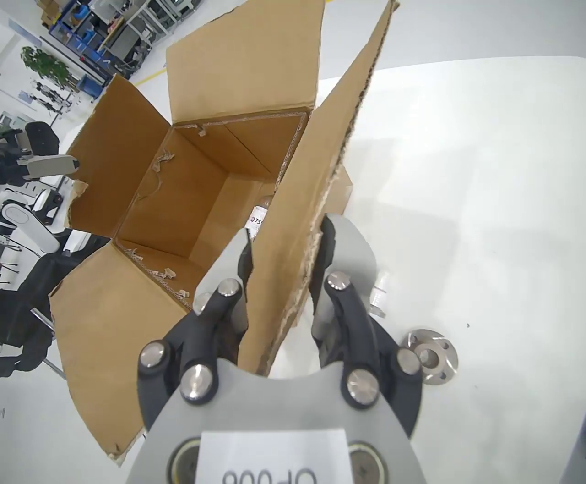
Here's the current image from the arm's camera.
**Measure how far the spot at <420, 70> and the metal flange at pixel <428, 356> are from each other. Give it in metres.**
About 0.429 meters

**At what distance from the camera does the spot at <177, 313> appear, in metres?**
About 0.218 meters

**Which is closer to the camera if you compare the spot at <75, 25> and the metal flange at pixel <428, 356>?**
The metal flange at pixel <428, 356>

**What depth does the camera see the spot at <511, 80> at, in metres?**
About 0.268 meters

**Where along the depth axis is the spot at <357, 137>, counting from the camera, in metres?**
About 0.370 meters

**Which of the spot at <420, 70> and the spot at <317, 358> is the camera farther from?**
The spot at <420, 70>

**Please tell me the depth of the spot at <308, 319> as seen from the camera. Give it in metres.**
About 0.316 meters

**Calculate the distance from the spot at <308, 319> to the spot at <511, 80>. Give it in metres.**
About 0.444 meters

